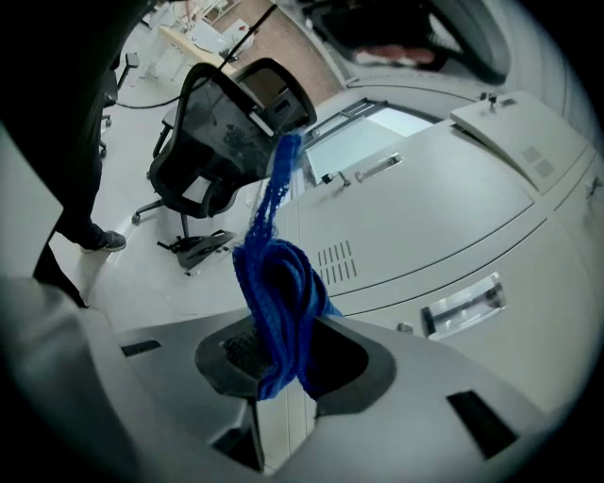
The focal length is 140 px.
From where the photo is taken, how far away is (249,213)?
1.627 metres

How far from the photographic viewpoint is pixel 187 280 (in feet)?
2.257

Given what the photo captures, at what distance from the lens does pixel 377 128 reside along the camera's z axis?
5.545 feet

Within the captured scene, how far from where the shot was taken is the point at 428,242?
151 mm

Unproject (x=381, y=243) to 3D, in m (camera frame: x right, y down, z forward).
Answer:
(0.121, 0.010, 0.194)

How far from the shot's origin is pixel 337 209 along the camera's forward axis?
0.922ft

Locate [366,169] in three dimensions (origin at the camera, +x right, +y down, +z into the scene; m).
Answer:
(0.149, -0.152, 0.285)

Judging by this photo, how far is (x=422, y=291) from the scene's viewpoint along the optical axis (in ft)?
0.435

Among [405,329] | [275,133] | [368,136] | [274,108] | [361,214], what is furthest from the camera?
[368,136]

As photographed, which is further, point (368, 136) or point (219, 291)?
point (368, 136)

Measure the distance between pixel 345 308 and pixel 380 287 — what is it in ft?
0.183

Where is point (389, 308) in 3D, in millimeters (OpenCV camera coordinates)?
(109, 88, 147)

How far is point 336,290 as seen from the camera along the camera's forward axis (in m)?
0.202

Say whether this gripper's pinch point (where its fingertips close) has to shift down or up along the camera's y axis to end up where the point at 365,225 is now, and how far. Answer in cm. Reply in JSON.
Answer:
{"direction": "up", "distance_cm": 7.1}

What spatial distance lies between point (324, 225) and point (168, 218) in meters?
1.151

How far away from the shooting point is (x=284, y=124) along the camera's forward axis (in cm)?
37.4

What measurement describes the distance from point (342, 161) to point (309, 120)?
165.3 cm

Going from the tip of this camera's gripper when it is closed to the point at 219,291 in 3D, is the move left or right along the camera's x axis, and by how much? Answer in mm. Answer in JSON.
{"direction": "left", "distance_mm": 251}

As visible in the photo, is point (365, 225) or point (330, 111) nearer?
point (365, 225)

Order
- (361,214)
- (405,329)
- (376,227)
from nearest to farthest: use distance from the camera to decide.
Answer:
(405,329), (376,227), (361,214)

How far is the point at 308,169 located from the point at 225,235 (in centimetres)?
201.4

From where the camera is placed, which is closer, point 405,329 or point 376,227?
point 405,329

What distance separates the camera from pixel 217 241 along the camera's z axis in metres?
0.679

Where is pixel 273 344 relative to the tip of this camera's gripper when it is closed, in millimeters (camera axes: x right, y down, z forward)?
(-9, 11, -34)

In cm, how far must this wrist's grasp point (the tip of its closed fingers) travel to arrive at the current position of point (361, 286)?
12.1

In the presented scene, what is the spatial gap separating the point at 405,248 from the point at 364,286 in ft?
0.251

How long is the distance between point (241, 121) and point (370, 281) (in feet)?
1.705
